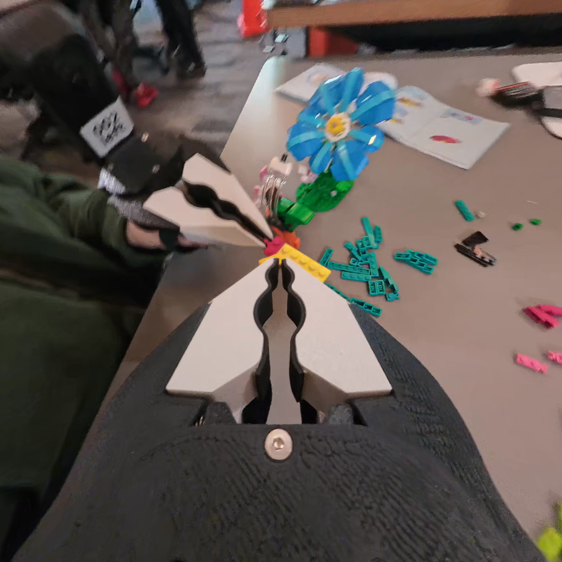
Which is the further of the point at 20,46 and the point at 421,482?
the point at 20,46

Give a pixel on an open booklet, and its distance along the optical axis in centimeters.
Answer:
(441,130), 36.8 centimeters

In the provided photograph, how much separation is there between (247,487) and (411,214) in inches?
13.08

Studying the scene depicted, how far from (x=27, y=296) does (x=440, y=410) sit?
10.50 inches

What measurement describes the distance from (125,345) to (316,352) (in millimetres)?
259

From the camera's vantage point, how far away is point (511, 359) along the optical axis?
211 millimetres

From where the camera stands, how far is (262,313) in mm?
101

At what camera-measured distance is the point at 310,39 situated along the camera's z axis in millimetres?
542

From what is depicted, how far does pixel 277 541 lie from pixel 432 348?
234 millimetres

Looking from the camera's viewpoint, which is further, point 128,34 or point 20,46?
point 128,34

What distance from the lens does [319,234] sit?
299 millimetres

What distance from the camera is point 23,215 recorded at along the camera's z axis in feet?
0.69

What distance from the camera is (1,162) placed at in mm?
245

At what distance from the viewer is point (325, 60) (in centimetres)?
52.3

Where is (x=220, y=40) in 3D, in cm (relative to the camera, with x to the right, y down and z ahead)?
(-63.6, -253.3, 248.1)

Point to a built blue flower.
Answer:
[337,127]

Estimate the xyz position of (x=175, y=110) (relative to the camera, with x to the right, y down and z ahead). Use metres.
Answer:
(-0.832, -1.346, 1.865)

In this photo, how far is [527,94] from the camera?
36.7 cm

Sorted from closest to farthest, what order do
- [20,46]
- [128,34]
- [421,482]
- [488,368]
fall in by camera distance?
1. [421,482]
2. [20,46]
3. [488,368]
4. [128,34]
